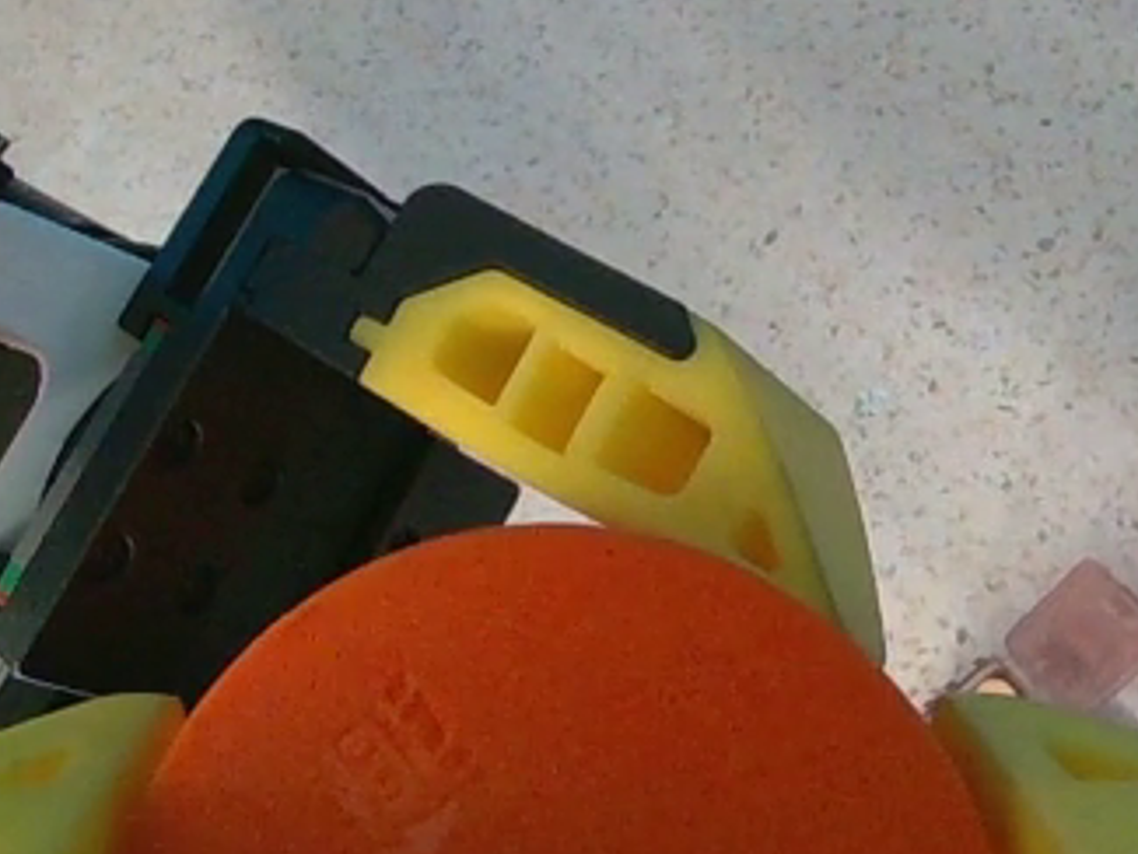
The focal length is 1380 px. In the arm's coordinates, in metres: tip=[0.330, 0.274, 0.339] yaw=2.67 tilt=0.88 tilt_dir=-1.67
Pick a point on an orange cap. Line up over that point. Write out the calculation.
Orange cap: at (551, 803)
Going straight down, the gripper lands at: (557, 764)
Gap right in the picture ≈ 0.008 m
Gap up in the picture ≈ -0.003 m
Picture right, in the arm's axes = (cos(yaw), sin(yaw)) = (cos(2.67), sin(2.67)) = (-0.891, 0.454)
Picture up, in the arm's axes = (-sin(yaw), cos(yaw)) = (-0.454, -0.891)
Move = gap right · picture right + gap up · picture up = 0.008 · (-0.891, 0.454) + (-0.003) · (-0.454, -0.891) = (-0.006, 0.006) m
New position = tip + move = (0.330, 0.274) + (-0.006, 0.006) = (0.324, 0.280) m
Length of the move = √((-0.006)² + 0.006²) = 0.008 m
Lined up before the move (within 0.02 m)? 0.008 < 0.02, so yes
